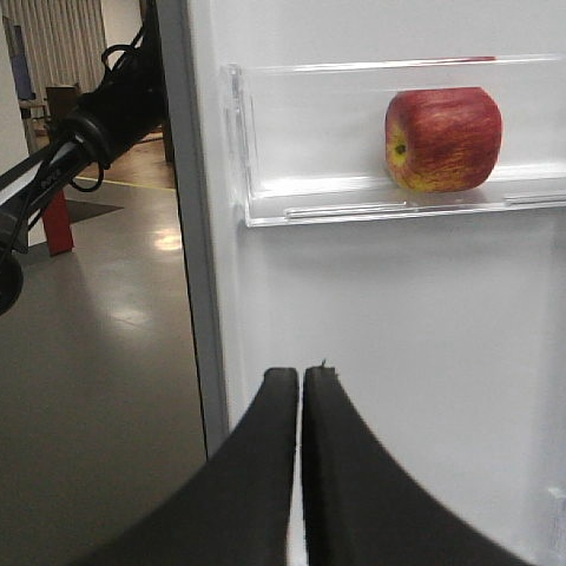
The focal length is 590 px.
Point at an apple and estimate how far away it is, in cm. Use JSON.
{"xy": [442, 132], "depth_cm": 36.7}
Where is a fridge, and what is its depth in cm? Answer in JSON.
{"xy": [495, 321], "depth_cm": 49.4}
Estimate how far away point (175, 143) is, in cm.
41.1
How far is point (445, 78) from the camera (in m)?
0.404
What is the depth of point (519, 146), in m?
0.428
